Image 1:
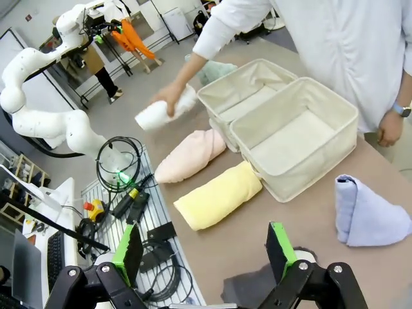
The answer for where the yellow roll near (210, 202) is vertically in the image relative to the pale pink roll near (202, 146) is down.
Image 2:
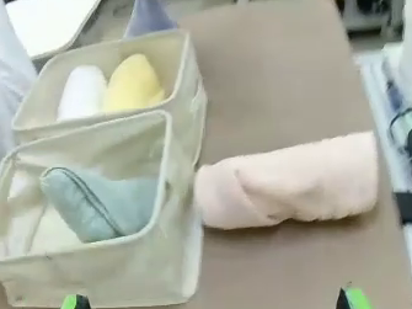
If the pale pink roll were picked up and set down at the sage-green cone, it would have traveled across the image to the left.
